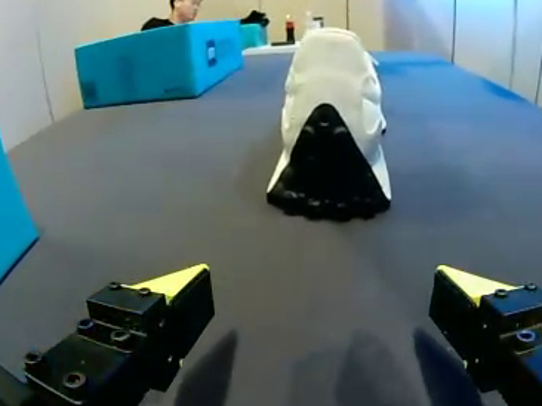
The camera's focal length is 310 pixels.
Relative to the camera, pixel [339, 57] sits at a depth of 6.6 inches.
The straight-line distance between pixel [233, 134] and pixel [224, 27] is 17.4 inches.
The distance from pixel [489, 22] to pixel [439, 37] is 16.6 inches.
